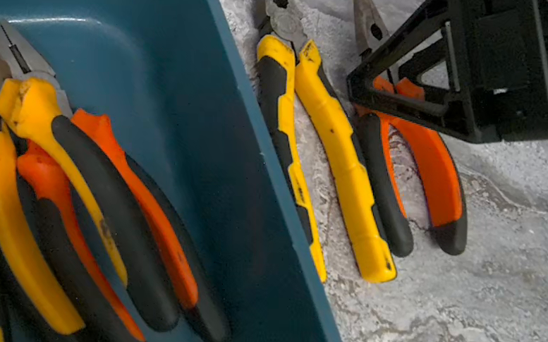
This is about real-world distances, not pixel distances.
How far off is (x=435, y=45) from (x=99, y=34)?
0.172 metres

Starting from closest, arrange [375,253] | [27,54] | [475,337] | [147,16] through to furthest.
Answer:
[27,54] → [147,16] → [375,253] → [475,337]

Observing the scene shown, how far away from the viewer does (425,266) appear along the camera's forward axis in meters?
0.273

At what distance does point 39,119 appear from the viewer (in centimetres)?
16.2

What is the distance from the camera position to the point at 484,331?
0.275 meters

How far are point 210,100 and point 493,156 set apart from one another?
0.667 feet

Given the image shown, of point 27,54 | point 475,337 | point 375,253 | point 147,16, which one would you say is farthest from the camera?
point 475,337

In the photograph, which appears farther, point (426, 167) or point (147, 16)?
point (426, 167)

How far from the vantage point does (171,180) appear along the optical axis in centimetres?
21.5

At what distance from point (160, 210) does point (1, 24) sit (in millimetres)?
110

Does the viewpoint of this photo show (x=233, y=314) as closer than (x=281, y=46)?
Yes

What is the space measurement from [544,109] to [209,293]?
5.70 inches

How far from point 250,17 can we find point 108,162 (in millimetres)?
152

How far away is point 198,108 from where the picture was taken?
199 mm

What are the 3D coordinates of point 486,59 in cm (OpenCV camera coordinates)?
(8.4, -4.5, 22.6)

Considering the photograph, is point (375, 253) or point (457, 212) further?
point (457, 212)

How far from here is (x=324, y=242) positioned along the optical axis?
25.0 cm

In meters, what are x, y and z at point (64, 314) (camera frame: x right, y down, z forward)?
(-0.075, 0.049, 0.160)

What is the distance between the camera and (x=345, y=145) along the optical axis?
0.261 m

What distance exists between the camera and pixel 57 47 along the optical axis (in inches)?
8.31

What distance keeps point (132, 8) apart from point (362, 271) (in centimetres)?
16.2

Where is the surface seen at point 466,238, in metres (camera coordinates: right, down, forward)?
(0.093, 0.031, 0.283)

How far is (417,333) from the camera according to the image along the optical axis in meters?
0.256
